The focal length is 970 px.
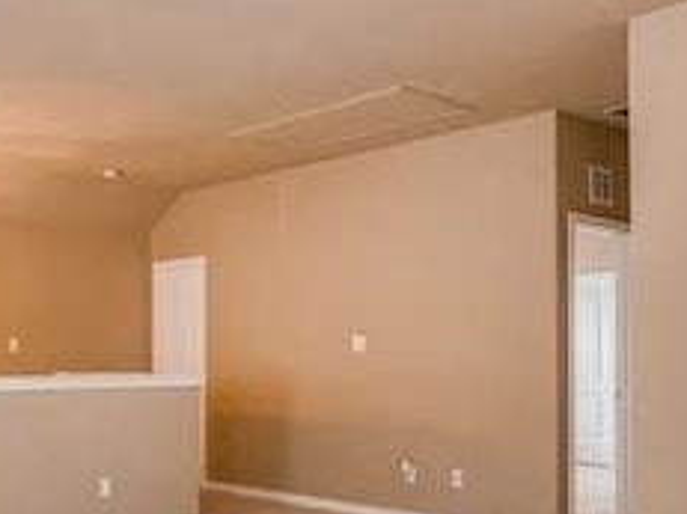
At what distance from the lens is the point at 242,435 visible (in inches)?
309

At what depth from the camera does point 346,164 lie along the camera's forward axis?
726 cm

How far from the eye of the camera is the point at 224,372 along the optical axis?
8.03 metres

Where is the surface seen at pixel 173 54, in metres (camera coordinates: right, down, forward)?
(-0.84, -0.98, 4.80)

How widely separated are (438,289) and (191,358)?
2.57m

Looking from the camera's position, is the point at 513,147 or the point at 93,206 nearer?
the point at 513,147

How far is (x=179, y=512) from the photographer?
6.16m

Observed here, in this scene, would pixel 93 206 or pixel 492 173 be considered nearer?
pixel 492 173

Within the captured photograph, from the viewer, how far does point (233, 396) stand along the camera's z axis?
795 centimetres

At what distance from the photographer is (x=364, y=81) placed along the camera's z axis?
5444mm

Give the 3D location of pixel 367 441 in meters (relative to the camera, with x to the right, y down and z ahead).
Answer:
(0.15, 1.32, 7.00)

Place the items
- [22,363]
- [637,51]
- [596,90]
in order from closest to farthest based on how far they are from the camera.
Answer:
[637,51], [596,90], [22,363]

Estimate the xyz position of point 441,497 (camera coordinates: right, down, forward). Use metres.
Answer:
(0.63, 1.61, 6.55)

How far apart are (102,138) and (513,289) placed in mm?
2807

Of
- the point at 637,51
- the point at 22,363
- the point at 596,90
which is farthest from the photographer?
the point at 22,363

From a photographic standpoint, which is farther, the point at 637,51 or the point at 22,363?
the point at 22,363

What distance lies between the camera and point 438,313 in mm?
6717

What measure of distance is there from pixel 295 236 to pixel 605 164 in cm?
220

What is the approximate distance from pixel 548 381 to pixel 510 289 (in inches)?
24.6

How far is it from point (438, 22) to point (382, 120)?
68.6 inches

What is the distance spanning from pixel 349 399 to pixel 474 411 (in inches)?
39.9

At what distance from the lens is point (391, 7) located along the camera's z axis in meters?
4.33

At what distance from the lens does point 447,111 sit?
242 inches
